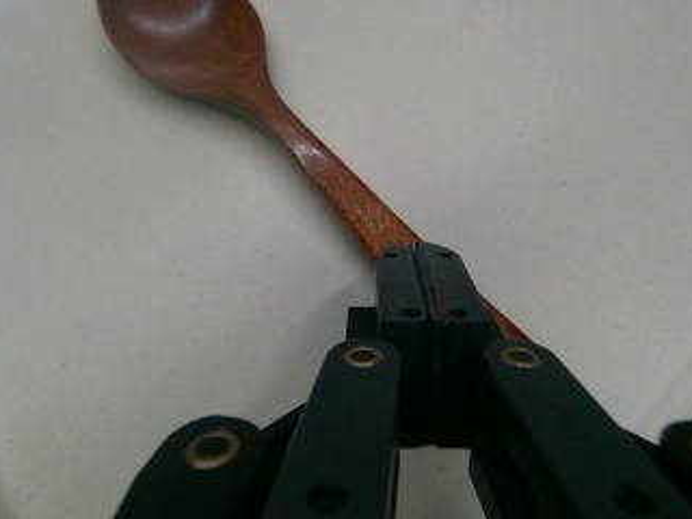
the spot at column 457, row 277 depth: 9.3 centimeters
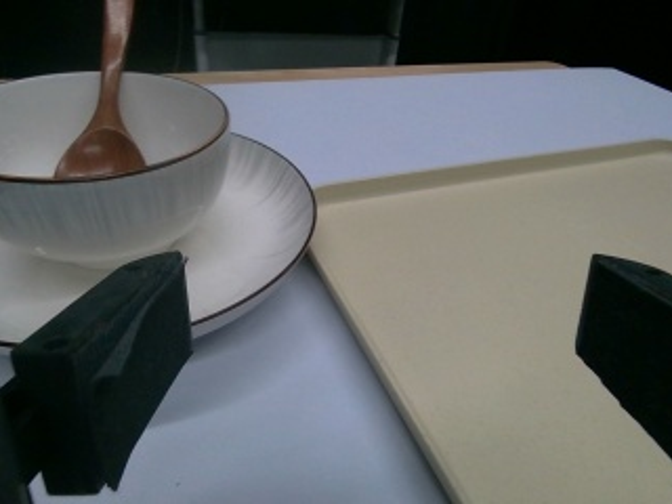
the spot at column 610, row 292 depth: 8.4 centimeters
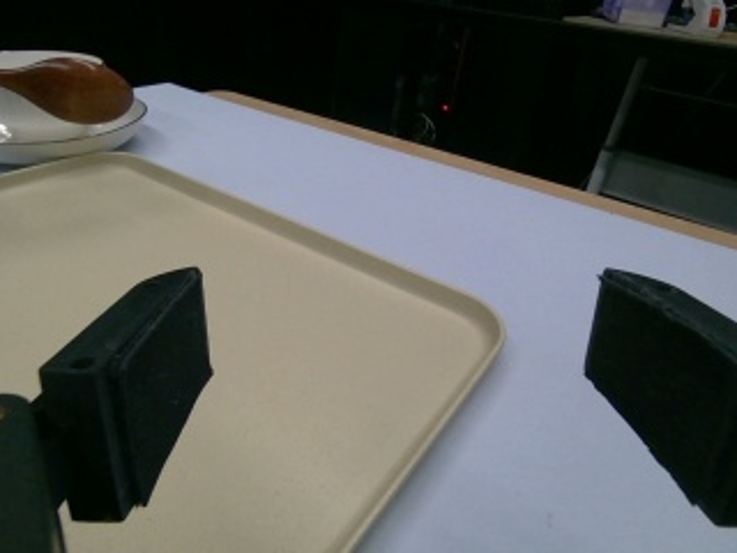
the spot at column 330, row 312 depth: 29.1 centimeters
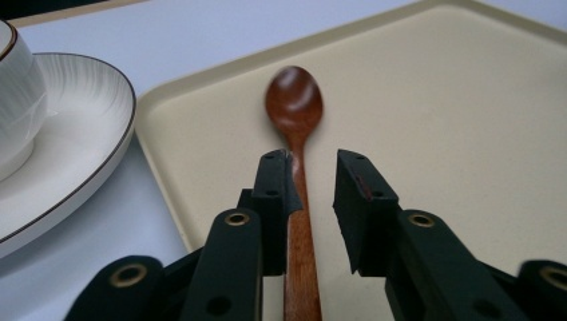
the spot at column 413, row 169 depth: 20.4 centimeters
